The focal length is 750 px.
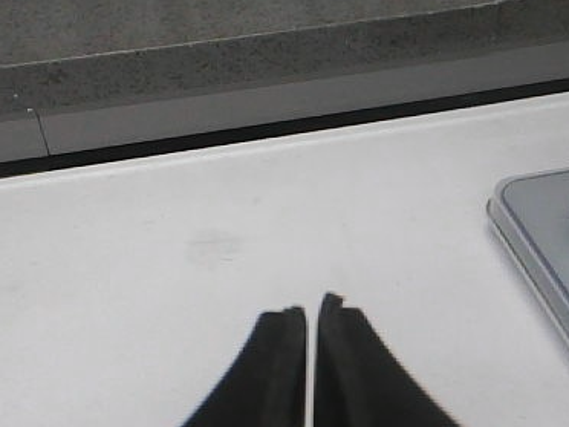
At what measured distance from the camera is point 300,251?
0.51 metres

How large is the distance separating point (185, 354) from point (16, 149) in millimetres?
258

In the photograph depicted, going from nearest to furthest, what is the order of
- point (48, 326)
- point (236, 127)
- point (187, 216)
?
point (48, 326) < point (187, 216) < point (236, 127)

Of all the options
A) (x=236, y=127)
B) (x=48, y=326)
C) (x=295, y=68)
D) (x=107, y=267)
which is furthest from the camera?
(x=236, y=127)

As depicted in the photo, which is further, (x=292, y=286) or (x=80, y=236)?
(x=80, y=236)

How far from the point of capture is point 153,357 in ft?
1.47

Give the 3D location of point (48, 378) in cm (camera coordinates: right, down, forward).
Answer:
(-13.5, 9.4, 44.1)

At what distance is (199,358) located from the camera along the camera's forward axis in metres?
0.44

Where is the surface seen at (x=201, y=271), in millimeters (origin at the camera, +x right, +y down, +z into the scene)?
(-56, 39, 505)

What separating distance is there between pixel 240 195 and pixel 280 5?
0.17 meters

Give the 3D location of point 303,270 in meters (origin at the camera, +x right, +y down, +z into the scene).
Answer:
(0.013, 0.037, 0.498)

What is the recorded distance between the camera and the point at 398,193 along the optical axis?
556 millimetres

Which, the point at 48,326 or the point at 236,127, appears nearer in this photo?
the point at 48,326

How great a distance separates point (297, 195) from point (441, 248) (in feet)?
0.39

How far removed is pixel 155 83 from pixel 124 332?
207mm

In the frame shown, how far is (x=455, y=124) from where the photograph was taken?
2.053ft

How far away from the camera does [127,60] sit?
564 millimetres

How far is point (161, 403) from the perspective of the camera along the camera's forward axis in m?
0.42

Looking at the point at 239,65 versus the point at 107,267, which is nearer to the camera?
the point at 107,267

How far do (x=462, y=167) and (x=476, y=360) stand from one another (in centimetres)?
19.2

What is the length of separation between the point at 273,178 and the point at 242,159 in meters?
0.04

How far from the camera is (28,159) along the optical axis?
2.017 feet

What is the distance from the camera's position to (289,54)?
58.1 cm
